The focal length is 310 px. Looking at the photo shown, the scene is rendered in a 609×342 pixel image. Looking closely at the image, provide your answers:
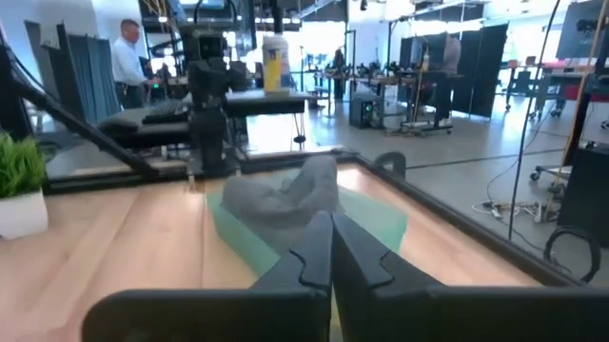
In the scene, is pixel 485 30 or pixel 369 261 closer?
pixel 369 261

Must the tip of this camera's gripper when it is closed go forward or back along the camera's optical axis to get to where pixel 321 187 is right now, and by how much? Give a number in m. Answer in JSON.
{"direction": "forward", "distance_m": 0.295}

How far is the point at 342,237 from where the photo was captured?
0.09 meters

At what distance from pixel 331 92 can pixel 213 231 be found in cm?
513.3

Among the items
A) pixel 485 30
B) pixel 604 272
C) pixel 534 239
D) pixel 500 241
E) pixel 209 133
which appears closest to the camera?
pixel 500 241

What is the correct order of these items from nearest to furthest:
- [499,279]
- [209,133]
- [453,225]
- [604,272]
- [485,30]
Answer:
[499,279], [453,225], [209,133], [604,272], [485,30]

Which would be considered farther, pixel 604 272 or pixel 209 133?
pixel 604 272

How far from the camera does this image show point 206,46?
1.828ft

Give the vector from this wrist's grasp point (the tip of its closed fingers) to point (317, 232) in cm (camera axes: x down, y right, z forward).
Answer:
(-0.2, -0.7, -2.3)

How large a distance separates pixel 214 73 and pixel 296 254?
1.650 ft

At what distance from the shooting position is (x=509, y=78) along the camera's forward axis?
14.704 feet

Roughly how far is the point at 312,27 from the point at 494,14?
275.8 centimetres

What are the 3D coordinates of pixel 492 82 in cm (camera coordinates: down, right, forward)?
(-132.1, 276.7, 446.5)

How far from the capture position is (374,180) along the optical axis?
0.71m

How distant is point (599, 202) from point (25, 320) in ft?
8.43

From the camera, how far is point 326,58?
5193 mm

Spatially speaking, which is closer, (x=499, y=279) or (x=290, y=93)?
(x=499, y=279)

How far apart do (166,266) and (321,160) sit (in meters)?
0.26

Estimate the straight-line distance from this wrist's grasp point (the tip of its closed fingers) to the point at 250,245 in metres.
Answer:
0.30

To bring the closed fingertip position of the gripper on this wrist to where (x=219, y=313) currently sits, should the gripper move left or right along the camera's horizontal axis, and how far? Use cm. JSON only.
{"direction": "left", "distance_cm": 2.0}

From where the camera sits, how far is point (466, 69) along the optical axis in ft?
15.27

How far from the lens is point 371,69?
482.2 centimetres

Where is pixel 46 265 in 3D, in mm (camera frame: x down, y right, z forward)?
(128, -353, 420)

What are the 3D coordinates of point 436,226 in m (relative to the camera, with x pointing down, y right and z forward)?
(0.089, 0.219, 0.504)

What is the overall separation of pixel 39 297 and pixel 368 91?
5120mm

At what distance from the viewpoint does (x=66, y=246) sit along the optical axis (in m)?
0.46

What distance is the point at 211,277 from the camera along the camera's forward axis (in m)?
0.39
